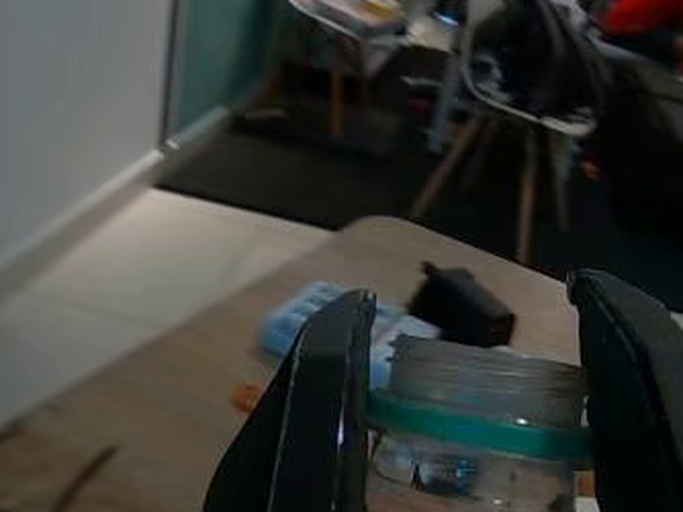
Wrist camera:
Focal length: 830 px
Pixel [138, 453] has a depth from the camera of 37 centimeters.
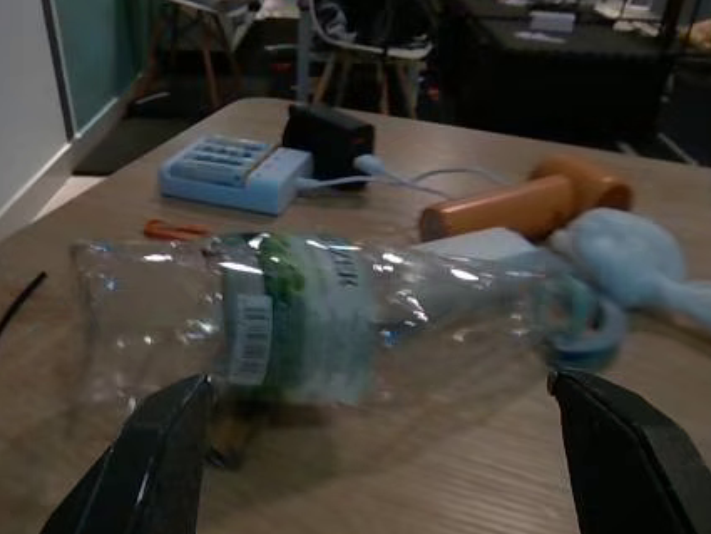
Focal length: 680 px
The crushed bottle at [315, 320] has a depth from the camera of 22 centimeters.
